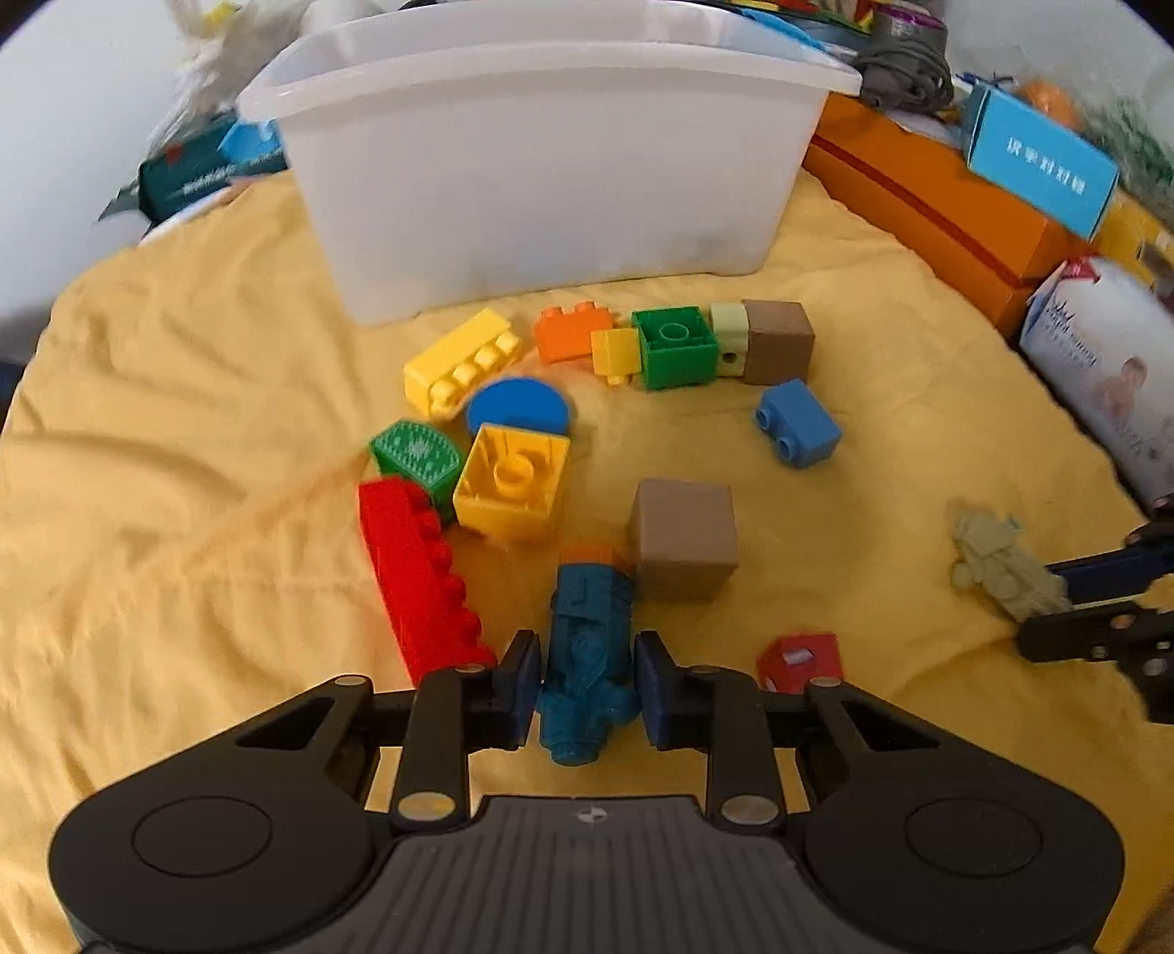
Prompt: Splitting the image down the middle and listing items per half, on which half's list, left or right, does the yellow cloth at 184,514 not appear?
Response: Right

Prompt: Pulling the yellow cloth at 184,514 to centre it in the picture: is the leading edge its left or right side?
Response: Right

